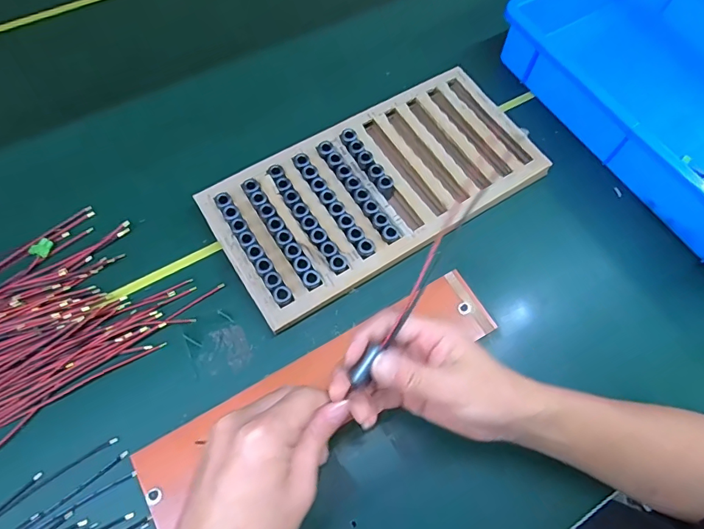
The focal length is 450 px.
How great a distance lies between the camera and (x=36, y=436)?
0.399 meters

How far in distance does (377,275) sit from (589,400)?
21.6cm

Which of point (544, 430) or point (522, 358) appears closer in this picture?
point (544, 430)

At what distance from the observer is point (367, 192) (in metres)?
0.474

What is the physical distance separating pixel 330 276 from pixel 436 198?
0.491 ft

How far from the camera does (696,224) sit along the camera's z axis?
0.464 meters

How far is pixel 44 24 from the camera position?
2.040 ft

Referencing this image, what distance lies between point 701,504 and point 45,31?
89.7 cm

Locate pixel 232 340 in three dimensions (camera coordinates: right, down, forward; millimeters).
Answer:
(-117, 74, 442)

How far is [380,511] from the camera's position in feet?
1.291

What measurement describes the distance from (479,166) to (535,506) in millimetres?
344

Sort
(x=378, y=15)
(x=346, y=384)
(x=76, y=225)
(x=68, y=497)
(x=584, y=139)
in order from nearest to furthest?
(x=346, y=384), (x=68, y=497), (x=76, y=225), (x=584, y=139), (x=378, y=15)

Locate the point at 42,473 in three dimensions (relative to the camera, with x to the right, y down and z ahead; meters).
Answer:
(-0.265, 0.179, 0.391)

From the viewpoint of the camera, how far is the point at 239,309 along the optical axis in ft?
1.491

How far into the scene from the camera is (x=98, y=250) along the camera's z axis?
1.545ft

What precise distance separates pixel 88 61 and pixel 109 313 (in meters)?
0.416

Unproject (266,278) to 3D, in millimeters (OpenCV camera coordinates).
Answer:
(-83, 14, 437)

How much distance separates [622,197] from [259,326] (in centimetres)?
43.9

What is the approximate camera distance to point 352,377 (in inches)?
12.39

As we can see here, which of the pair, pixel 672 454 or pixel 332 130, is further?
pixel 332 130

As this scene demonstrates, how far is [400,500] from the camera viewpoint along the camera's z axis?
0.399m

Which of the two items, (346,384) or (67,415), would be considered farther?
(67,415)

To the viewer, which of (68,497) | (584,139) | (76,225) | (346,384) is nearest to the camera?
(346,384)
